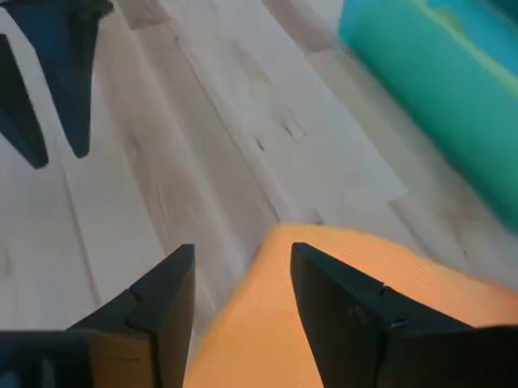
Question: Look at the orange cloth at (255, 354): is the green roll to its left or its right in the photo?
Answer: Right.

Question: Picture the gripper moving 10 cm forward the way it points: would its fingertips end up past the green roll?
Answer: No.

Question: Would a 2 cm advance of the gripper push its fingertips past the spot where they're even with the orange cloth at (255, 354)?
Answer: No.

